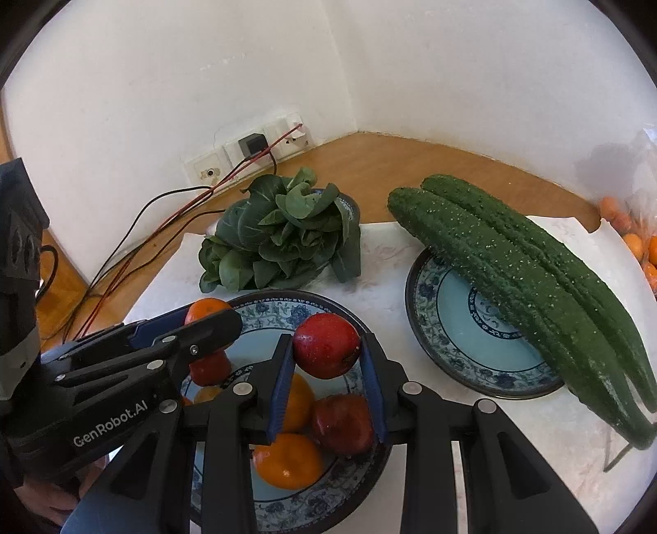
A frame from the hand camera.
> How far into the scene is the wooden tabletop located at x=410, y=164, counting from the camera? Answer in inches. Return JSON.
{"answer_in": 14.3}
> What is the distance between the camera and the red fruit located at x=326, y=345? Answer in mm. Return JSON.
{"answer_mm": 105}
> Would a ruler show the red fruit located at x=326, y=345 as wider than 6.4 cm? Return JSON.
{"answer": false}
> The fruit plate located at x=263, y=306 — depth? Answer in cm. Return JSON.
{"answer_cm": 19.1}
